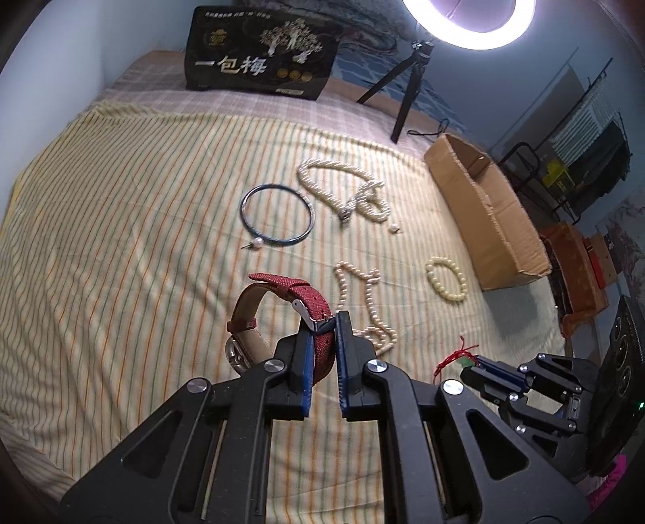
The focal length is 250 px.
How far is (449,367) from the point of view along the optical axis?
209mm

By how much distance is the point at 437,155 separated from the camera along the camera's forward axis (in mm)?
347

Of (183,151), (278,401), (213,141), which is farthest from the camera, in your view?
(213,141)

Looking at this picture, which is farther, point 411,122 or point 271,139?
point 411,122

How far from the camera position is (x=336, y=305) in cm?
20.4

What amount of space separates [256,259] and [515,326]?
36.4 centimetres

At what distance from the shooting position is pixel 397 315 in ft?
0.720

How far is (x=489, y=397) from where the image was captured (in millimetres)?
125

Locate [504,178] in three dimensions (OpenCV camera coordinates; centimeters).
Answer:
(35.3, -14.7, 37.1)

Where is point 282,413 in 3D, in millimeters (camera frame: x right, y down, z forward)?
(-12, 49, 64)

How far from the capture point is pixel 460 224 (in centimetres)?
31.4

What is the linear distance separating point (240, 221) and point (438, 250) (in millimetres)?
227

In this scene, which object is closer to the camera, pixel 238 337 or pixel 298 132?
pixel 238 337

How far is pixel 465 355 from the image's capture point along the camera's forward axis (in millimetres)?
158

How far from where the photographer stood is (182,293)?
0.164m

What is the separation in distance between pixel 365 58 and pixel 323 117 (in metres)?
0.755

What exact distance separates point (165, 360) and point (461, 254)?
34.3 cm
